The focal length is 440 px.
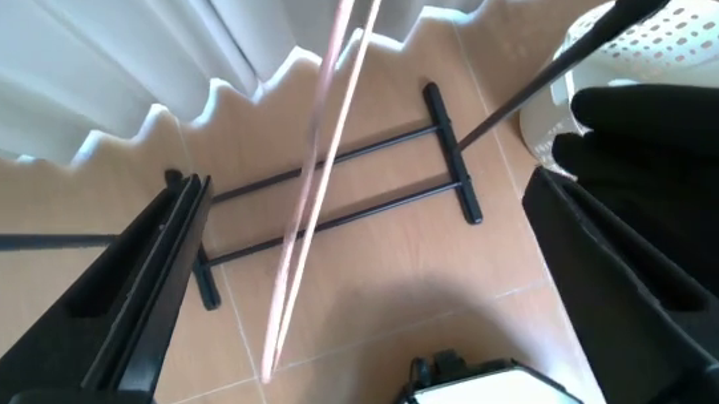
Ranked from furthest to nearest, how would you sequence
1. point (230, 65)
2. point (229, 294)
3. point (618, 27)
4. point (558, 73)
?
1. point (229, 294)
2. point (230, 65)
3. point (558, 73)
4. point (618, 27)

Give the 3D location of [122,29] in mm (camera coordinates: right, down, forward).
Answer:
(-444, -323, 786)

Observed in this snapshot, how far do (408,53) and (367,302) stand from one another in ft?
2.322

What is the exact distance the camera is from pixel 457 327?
3.866 feet

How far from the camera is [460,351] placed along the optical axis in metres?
1.174

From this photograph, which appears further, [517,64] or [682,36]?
[517,64]

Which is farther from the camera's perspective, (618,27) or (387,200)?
(387,200)

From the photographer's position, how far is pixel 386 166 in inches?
47.89

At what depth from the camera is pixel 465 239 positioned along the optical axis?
1202 mm

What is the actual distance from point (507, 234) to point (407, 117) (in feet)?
1.383

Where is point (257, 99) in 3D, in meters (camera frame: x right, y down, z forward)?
(-0.295, -0.295, 1.229)

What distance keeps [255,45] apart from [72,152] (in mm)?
649

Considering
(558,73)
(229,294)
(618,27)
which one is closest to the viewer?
(618,27)

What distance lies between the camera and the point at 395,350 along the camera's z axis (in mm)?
1170

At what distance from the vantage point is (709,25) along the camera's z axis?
966 mm

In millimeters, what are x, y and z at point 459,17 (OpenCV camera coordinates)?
(283, -529, 1265)

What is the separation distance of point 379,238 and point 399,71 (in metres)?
0.477

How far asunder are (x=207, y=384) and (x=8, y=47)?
35.49 inches

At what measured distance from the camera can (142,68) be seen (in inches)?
35.58

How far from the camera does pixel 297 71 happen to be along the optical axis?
1.238 meters

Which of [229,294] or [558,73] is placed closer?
[558,73]

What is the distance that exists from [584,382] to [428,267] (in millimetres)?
507

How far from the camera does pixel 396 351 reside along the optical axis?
1170mm
